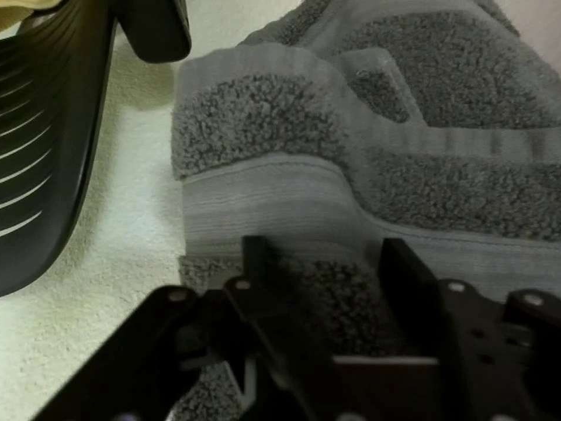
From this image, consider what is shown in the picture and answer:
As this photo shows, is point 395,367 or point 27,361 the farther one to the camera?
point 27,361

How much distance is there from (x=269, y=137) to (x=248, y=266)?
5.4 centimetres

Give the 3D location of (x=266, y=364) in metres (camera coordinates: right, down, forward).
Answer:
(-0.003, 0.033, 0.093)

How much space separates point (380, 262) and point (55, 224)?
0.853 feet

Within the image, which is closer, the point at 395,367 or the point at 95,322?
the point at 395,367

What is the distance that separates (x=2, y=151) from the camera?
402mm

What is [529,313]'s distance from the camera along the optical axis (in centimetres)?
11.8

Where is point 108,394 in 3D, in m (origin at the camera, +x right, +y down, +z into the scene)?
(-0.033, 0.036, 0.081)

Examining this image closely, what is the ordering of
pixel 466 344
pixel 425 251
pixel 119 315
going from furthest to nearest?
pixel 119 315
pixel 425 251
pixel 466 344

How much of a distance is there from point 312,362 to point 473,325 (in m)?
0.042

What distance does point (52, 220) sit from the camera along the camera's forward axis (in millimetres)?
323

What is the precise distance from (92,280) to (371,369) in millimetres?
396

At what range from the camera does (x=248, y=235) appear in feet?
0.526

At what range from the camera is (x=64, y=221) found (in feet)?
1.055

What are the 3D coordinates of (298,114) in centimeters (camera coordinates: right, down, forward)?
(0.7, -3.7, 16.9)

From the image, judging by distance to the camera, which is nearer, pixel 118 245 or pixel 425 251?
pixel 425 251

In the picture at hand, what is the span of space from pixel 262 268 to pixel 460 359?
0.218 feet

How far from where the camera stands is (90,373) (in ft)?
0.281

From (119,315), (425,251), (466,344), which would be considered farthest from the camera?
(119,315)

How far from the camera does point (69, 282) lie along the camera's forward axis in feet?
1.437

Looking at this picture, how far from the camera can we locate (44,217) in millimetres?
327

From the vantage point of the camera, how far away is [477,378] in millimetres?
83
